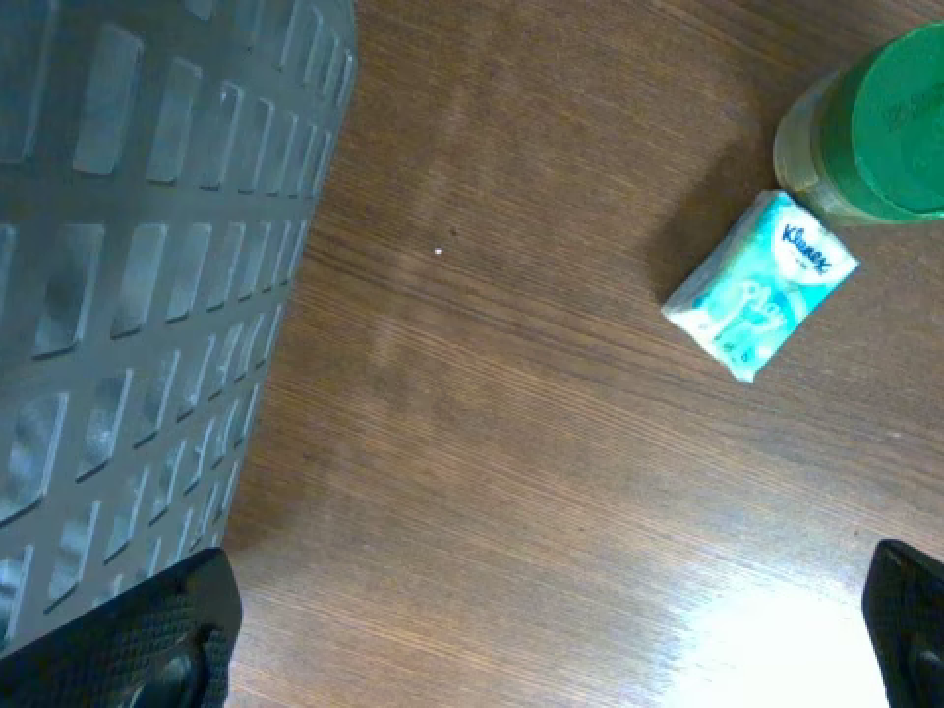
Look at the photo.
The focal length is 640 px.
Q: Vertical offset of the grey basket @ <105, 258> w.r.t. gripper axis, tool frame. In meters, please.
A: You need 0.034 m up.
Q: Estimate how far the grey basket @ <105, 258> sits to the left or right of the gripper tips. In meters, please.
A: Roughly 0.090 m to the left.
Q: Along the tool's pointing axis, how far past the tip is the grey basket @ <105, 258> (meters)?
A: 0.052 m forward.
